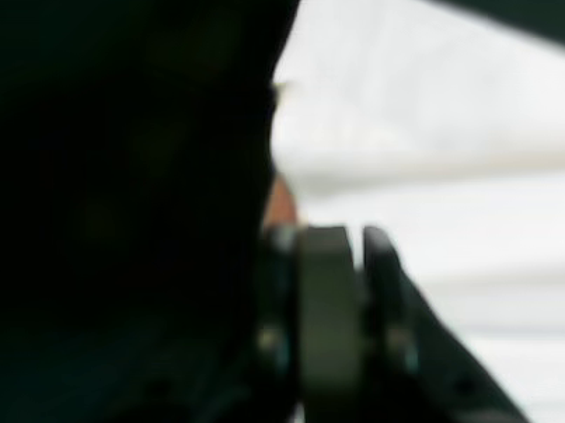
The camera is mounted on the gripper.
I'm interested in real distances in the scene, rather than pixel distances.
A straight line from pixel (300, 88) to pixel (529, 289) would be 3.5 in long.
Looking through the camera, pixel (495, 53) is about 9.1 in away.
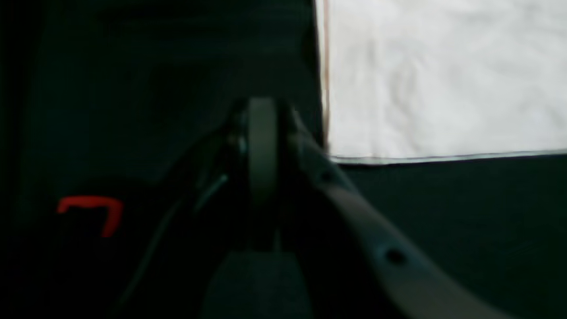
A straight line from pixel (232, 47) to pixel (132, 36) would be 2.3 in long.
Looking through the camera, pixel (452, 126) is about 6.1 in away.
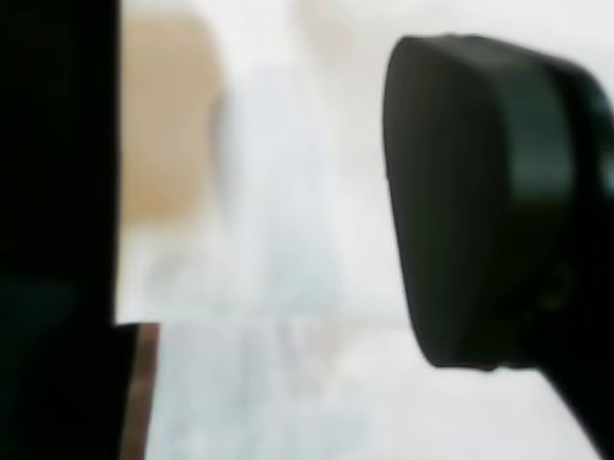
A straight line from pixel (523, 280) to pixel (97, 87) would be 3.9 in long.
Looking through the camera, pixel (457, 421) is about 7.2 in away.
